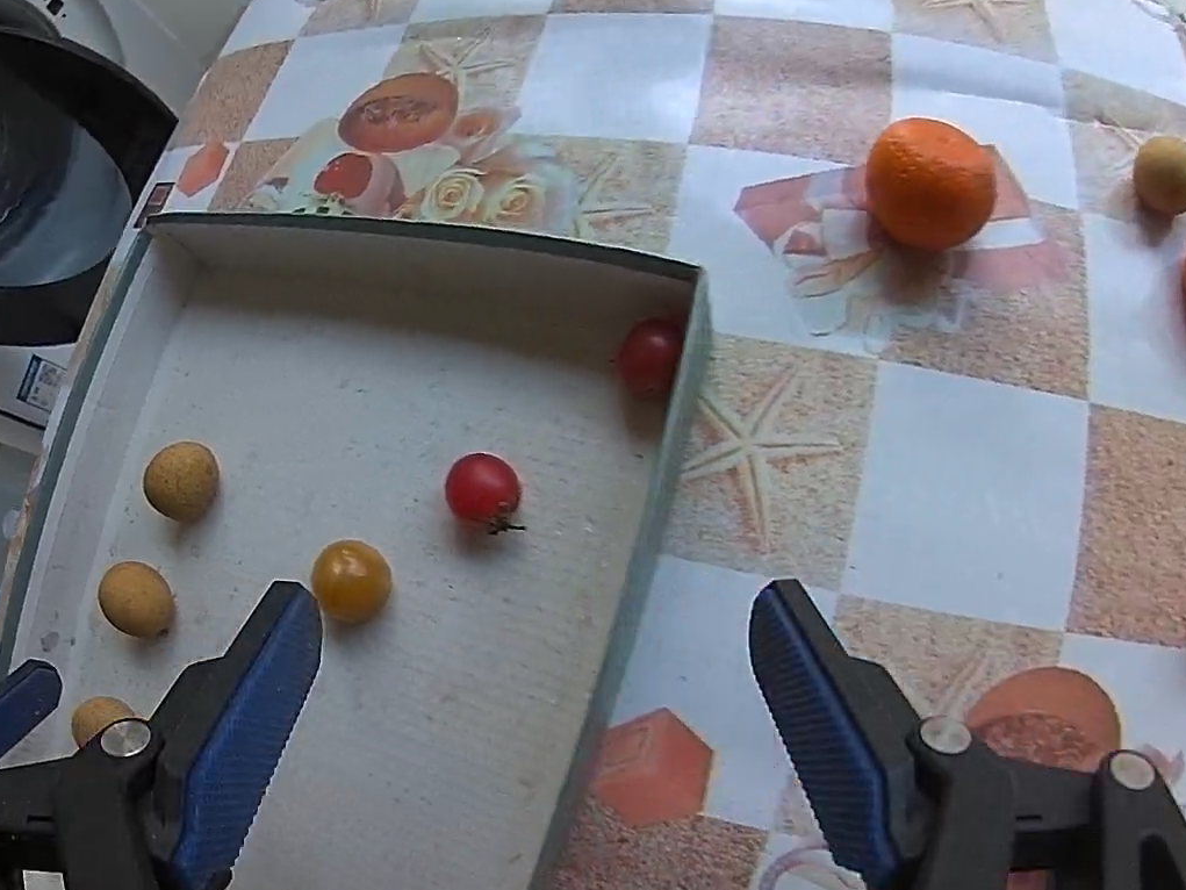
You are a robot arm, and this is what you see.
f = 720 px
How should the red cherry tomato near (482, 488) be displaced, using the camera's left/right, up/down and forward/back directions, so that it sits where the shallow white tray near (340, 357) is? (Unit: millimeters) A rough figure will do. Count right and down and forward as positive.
(-50, -37, +46)

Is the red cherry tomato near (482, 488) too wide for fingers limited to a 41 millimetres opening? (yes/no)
No

